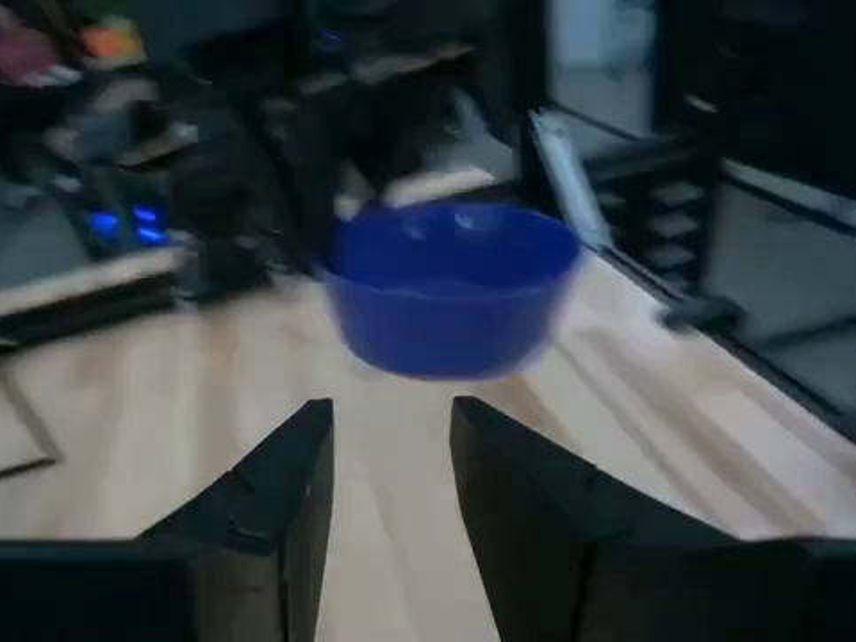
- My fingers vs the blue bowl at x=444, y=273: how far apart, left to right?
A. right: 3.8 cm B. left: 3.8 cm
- A
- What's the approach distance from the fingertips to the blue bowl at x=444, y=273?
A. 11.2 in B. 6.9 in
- B
